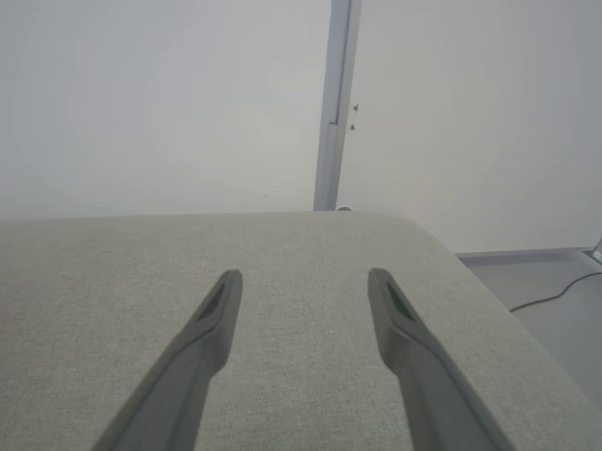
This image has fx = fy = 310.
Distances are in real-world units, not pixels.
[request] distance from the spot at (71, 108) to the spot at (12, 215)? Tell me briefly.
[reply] Looks like 23.5 cm.
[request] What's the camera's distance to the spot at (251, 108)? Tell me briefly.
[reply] About 54.8 cm.
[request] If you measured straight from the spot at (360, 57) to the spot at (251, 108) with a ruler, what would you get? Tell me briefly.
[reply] About 22.6 cm.
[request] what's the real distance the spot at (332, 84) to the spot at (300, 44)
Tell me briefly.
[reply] Looks like 9.6 cm.
